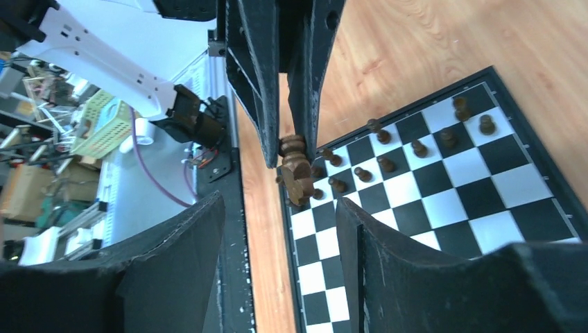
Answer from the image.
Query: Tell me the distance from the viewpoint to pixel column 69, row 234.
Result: ~35.3 in
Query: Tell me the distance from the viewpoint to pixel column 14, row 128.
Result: ~125.0 in
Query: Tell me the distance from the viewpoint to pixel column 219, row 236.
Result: ~5.5 in
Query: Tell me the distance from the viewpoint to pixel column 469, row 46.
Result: ~15.0 in
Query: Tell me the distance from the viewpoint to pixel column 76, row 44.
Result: ~14.8 in
